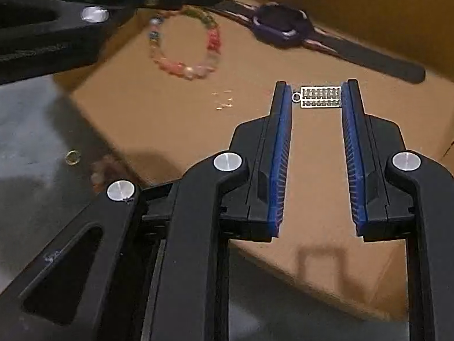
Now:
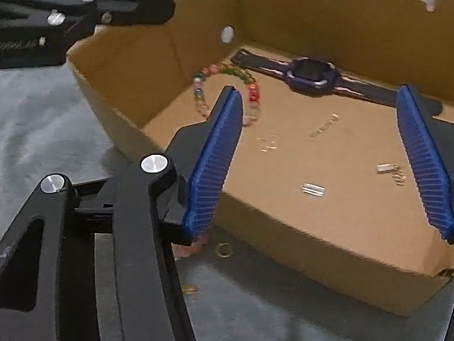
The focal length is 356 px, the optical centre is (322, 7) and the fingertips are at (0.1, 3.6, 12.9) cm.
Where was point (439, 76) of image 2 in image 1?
[426, 38]
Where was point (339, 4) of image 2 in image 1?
out of view
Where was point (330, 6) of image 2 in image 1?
out of view
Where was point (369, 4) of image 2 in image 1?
out of view
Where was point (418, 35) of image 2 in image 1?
out of view
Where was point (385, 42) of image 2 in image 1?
out of view
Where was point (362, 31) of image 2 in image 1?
out of view
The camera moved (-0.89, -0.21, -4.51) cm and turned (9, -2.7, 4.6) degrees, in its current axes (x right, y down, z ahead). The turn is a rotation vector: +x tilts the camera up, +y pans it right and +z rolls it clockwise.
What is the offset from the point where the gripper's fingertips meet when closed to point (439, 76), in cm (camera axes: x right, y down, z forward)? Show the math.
Same point in image 1: (426, 38)
Lens distortion: too large to triangulate
Depth ≈ 31.4 cm
Right of the camera ≈ 10.9 cm
Down from the camera ≈ 6.4 cm
Offset = (right, down, depth) - fingertips = (10.9, 6.4, 31.4) - (0.1, 3.6, 12.9) = (10.8, 2.8, 18.5) cm
Between the fingers? no
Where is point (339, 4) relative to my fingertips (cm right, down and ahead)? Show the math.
Same point in image 1: out of view, so can't triangulate
Depth ≈ 33.7 cm
Right of the camera = (x - centre x) * depth / focal length = (339 - 322) * 33.7 / 356 = 1.6 cm
Down from the camera = (y - centre y) * depth / focal length = (4 - 7) * 33.7 / 356 = -0.3 cm
Offset = (right, down, depth) - fingertips = (1.6, -0.3, 33.7) - (0.1, 3.6, 12.9) = (1.5, -3.9, 20.8) cm
Between the fingers? no
